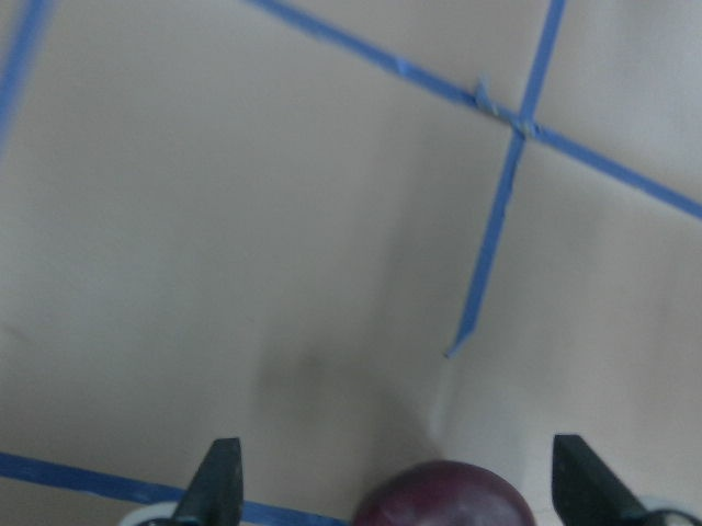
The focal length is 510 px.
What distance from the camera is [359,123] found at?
26.9cm

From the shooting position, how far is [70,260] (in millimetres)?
230

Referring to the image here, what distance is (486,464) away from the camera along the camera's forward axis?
0.287 metres

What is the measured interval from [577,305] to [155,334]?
23.8 centimetres

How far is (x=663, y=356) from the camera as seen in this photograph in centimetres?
32.4

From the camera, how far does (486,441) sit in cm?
28.7

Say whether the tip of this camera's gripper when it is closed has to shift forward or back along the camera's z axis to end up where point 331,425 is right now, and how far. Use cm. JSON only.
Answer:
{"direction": "forward", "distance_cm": 10.2}

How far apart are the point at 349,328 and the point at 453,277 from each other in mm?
66

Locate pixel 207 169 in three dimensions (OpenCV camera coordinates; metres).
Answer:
(-0.071, -0.047, 0.248)

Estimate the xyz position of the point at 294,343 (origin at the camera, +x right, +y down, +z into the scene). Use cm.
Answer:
(-3.0, 4.0, 25.8)

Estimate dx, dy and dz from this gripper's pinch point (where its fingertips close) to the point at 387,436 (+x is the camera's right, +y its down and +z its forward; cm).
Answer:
(0.6, 3.4, 11.1)

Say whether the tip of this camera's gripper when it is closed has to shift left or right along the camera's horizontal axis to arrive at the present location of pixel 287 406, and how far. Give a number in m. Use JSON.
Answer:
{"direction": "left", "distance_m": 0.046}

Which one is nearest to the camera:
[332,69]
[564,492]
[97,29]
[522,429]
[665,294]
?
[564,492]

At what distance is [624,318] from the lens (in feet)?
1.036

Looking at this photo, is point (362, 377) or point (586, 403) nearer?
point (362, 377)

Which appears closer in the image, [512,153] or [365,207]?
[365,207]

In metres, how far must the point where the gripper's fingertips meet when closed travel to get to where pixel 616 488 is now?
0.066

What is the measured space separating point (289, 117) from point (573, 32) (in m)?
0.186

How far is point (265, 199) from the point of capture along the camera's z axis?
0.255 metres

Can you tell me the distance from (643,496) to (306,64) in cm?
32.8

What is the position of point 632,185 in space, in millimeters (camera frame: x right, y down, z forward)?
(175, -50, 320)

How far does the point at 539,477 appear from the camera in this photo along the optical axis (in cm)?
29.7

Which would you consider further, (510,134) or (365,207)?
(510,134)

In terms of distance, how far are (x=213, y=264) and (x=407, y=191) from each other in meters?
0.109

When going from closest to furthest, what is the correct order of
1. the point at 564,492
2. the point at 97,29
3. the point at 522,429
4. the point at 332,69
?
the point at 564,492 → the point at 97,29 → the point at 332,69 → the point at 522,429

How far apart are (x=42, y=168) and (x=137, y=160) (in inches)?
1.59

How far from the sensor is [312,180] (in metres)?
0.262
